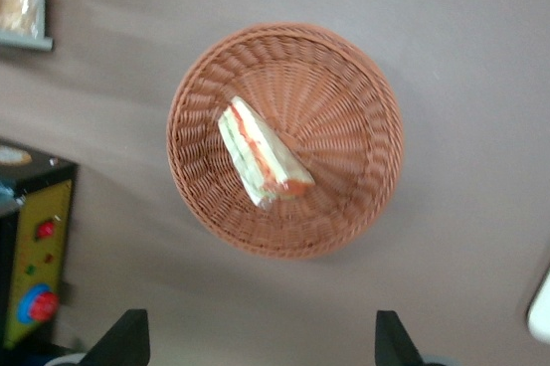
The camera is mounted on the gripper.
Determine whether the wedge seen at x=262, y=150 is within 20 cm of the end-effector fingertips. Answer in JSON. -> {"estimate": false}
